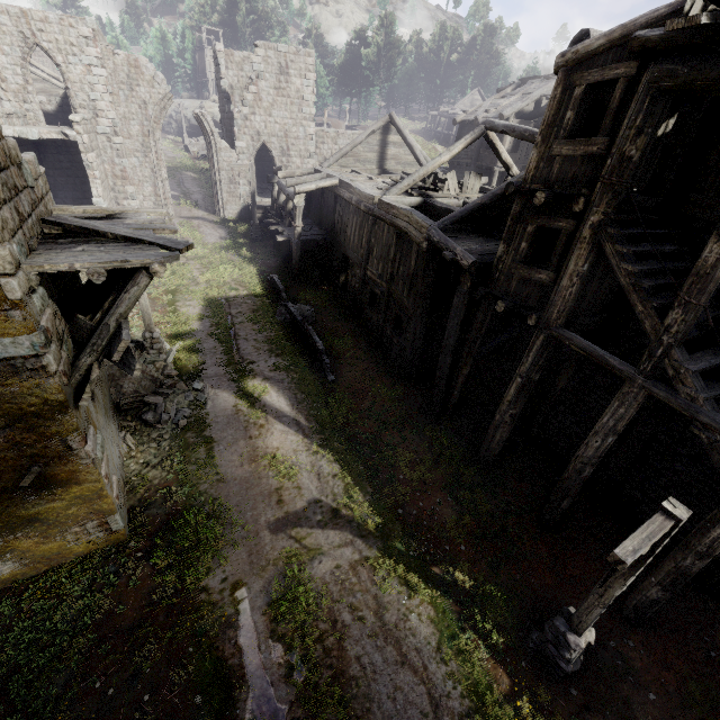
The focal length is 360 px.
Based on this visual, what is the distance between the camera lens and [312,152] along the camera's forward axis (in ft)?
93.8

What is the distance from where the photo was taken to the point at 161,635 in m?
7.19

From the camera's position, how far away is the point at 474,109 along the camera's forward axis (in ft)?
92.4

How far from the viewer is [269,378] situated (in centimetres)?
1372

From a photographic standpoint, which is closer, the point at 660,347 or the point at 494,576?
the point at 660,347

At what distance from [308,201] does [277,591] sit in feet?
72.5

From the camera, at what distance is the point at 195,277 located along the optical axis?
19844 mm

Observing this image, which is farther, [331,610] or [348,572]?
[348,572]

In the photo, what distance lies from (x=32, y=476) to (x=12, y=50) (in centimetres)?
2586

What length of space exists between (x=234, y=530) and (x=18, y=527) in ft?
13.6

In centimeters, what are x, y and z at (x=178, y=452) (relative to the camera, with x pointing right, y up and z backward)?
(-540, -276, -1070)

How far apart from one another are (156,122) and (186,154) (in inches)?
754

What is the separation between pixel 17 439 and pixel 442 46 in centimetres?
8720

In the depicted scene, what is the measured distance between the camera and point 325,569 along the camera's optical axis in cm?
838

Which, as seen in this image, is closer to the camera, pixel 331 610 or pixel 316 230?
pixel 331 610

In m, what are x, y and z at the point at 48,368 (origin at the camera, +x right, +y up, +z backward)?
(-5.21, -0.14, -6.03)

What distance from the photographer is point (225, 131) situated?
28656 mm

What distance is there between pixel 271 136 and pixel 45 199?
73.5 ft

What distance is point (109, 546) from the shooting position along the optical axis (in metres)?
8.38

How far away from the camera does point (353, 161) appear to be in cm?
2323

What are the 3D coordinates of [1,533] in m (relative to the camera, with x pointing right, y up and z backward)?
(-6.94, -3.37, -6.97)

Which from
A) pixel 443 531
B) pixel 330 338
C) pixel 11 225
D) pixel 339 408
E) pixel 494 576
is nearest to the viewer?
pixel 11 225

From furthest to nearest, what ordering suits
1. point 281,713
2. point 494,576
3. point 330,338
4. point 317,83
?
1. point 317,83
2. point 330,338
3. point 494,576
4. point 281,713
